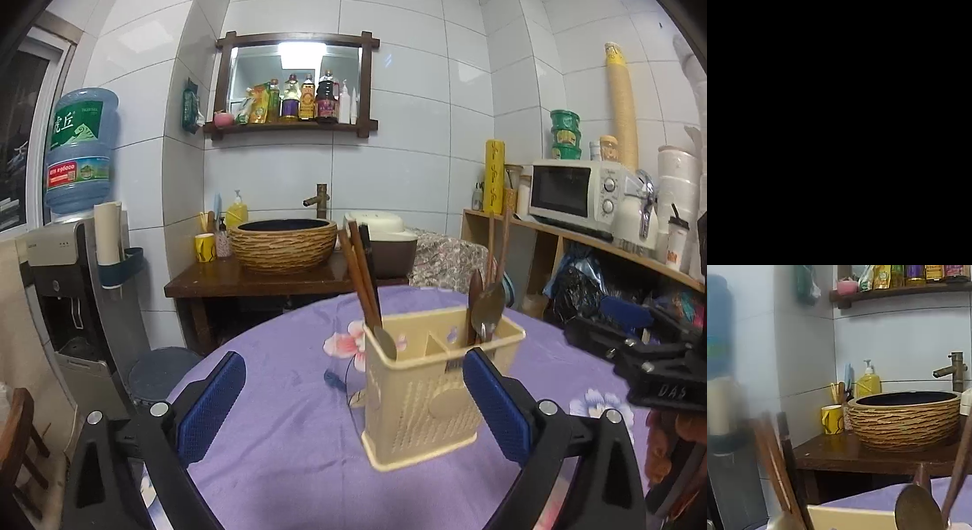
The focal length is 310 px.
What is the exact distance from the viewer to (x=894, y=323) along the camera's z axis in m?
1.230

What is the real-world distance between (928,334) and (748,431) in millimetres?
759

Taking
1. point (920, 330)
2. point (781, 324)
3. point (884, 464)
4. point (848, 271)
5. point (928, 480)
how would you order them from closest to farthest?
point (928, 480), point (884, 464), point (781, 324), point (920, 330), point (848, 271)

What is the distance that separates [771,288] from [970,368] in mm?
795

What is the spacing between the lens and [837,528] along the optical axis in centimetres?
24.6

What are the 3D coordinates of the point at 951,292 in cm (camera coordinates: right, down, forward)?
(40.8, -43.0, 110.5)

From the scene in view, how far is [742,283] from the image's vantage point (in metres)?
1.058

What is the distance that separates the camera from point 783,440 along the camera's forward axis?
258 mm

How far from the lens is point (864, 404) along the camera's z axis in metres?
1.075

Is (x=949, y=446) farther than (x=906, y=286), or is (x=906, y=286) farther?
(x=906, y=286)

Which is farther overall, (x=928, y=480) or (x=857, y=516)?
(x=857, y=516)

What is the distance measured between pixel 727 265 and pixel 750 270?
0.149m

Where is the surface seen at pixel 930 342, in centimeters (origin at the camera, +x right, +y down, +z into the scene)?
(34.7, -22.7, 117.0)

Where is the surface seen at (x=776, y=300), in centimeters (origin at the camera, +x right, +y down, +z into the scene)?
(-23.3, -33.9, 101.5)

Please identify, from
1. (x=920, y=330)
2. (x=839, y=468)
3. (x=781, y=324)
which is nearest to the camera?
(x=839, y=468)

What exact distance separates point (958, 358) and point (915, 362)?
0.206 m

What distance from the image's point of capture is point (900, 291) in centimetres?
112.3

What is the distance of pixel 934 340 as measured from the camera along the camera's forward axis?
3.808ft

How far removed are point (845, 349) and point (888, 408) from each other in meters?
0.588

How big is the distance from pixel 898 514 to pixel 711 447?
2.843 ft

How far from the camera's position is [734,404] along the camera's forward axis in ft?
3.102

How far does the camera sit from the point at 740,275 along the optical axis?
1.061 metres

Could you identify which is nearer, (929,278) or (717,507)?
(717,507)
